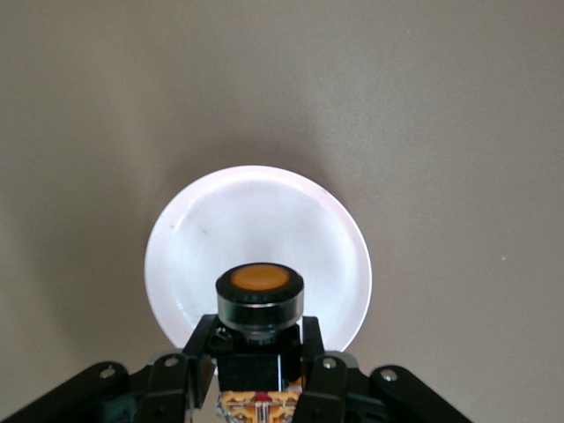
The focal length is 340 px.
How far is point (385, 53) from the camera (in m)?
0.25
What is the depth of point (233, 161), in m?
0.28
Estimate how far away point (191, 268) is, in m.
0.28
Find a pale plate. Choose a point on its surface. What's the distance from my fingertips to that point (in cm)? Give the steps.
Where the fingertips would meet: at (261, 337), depth ≈ 16.4 cm
Pale plate: at (241, 215), depth ≈ 27.4 cm
Ahead = object depth − fingertip depth = 27.4 − 16.4 = 11.0 cm
Right of the fingertips ≈ -2.3 cm
Down from the fingertips ≈ -5.8 cm
Straight-line distance = √(ahead² + right² + down²) = √(11.0² + (-2.3)² + (-5.8)²) = 12.6 cm
